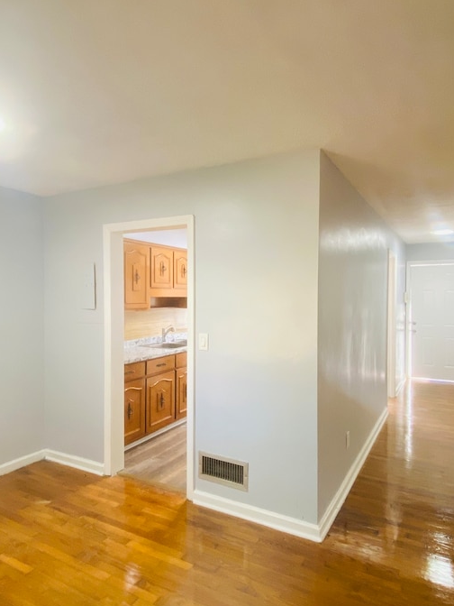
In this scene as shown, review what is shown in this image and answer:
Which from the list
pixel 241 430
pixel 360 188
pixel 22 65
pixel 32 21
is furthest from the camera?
pixel 360 188

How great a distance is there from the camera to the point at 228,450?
2.70 metres

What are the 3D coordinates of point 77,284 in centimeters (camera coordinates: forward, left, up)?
(343, 128, 16)

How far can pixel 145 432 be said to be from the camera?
4.05 m

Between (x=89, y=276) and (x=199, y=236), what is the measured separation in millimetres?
1135

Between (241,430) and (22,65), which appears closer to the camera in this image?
(22,65)

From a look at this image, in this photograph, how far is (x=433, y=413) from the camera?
5.06 meters

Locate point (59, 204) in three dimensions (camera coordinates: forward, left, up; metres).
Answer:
(3.50, 1.46, 0.86)

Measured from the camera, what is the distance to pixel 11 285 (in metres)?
3.37

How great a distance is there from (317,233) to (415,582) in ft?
6.39

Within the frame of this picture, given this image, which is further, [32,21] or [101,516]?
[101,516]

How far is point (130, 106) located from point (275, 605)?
8.05 ft

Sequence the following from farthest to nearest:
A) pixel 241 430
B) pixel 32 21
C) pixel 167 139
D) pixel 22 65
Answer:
pixel 241 430 > pixel 167 139 > pixel 22 65 > pixel 32 21

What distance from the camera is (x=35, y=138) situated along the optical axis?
2.25m

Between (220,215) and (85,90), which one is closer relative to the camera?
(85,90)

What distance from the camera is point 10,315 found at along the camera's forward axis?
3.36m

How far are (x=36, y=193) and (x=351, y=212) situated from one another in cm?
266

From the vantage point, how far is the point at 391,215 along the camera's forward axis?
440 cm

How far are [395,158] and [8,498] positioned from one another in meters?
3.58

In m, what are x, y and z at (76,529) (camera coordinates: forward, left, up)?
(2.51, 0.96, -1.45)

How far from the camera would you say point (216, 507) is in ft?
8.98

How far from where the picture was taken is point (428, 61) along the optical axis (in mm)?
1465

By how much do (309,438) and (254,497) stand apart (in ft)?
1.93
